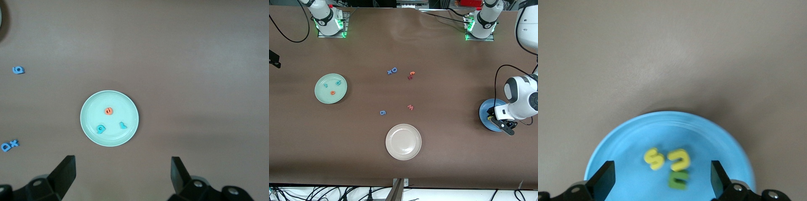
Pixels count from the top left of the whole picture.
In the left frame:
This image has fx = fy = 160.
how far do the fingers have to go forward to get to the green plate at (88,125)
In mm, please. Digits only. 401
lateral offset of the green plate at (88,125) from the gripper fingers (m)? left 0.150
